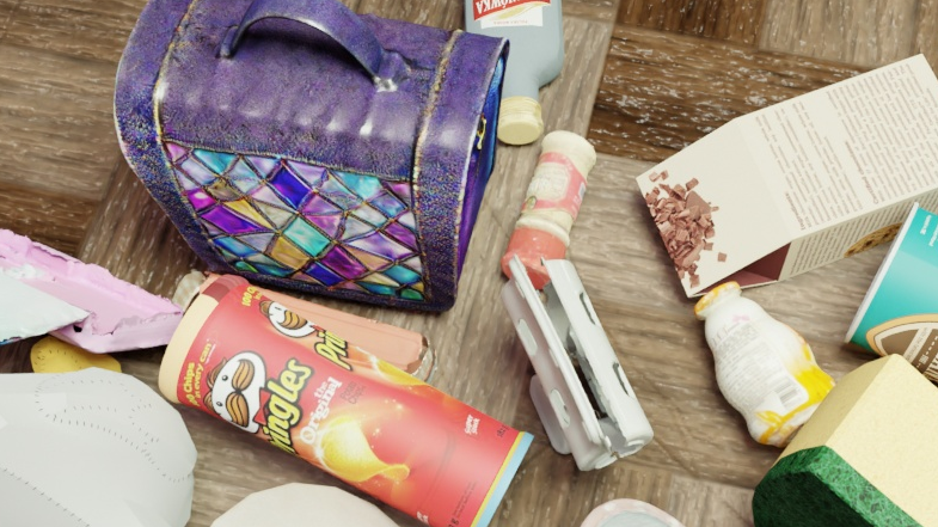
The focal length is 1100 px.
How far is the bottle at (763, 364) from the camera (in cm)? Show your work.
Edges: (709, 291), (803, 424)
Actual span ≈ 10.6 cm
Span in pixels = √((803 - 709)² + (424 - 291)²) = 163 px
Distance = focal length × actual span / span in pixels = 1100 × 10.6 / 163 = 71.5 cm
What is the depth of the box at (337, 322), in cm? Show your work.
Edges: (176, 285), (434, 360)
Actual span ≈ 18.1 cm
Span in pixels = √((434 - 176)² + (360 - 285)²) = 269 px
Distance = focal length × actual span / span in pixels = 1100 × 18.1 / 269 = 74.0 cm
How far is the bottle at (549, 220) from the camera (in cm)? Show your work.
Edges: (581, 135), (532, 282)
Actual span ≈ 10.8 cm
Span in pixels = √((581 - 532)² + (282 - 135)²) = 155 px
Distance = focal length × actual span / span in pixels = 1100 × 10.8 / 155 = 76.6 cm
